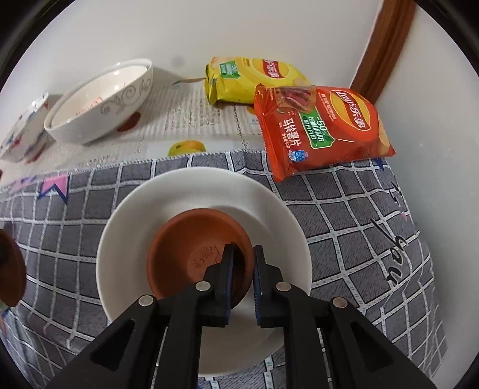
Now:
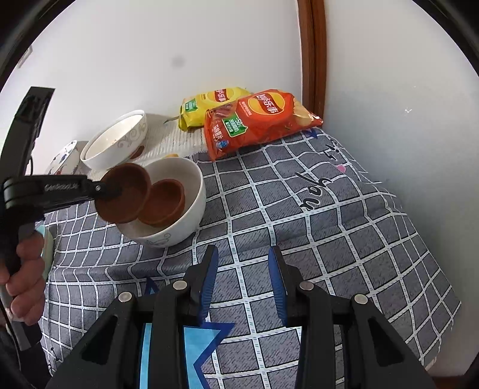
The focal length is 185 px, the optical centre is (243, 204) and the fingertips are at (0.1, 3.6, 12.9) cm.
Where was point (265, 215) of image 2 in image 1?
[353, 290]
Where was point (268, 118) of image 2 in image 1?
[356, 134]
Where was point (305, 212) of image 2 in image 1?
[392, 289]
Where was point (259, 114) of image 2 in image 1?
[346, 123]
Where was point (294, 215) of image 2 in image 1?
[384, 293]
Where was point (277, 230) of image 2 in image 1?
[371, 316]
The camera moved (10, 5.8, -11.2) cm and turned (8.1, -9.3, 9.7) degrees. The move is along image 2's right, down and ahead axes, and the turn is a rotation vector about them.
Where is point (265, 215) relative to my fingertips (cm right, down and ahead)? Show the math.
Same point in image 1: (353, 290)
Lens distortion: too large to triangulate
Depth ≈ 20.9 cm
Right of the camera = (x - centre x) · depth / focal length = (265 - 243) · 20.9 / 185 = 2.5 cm
Down from the camera = (y - centre y) · depth / focal length = (215 - 204) · 20.9 / 185 = 1.2 cm
Offset = (right, down, depth) - fingertips = (2.5, 1.2, 20.9) - (0.1, 3.6, 12.9) = (2.4, -2.4, 8.0) cm
Between the fingers? no
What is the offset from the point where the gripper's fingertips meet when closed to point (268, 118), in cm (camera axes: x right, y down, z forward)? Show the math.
Same point in image 1: (356, 134)
Lens distortion: too large to triangulate
Depth ≈ 27.1 cm
Right of the camera ≈ 3.9 cm
Down from the camera ≈ -13.6 cm
Offset = (right, down, depth) - fingertips = (3.9, -13.6, 27.1) - (0.1, 3.6, 12.9) = (3.8, -17.2, 14.2) cm
Between the fingers? no
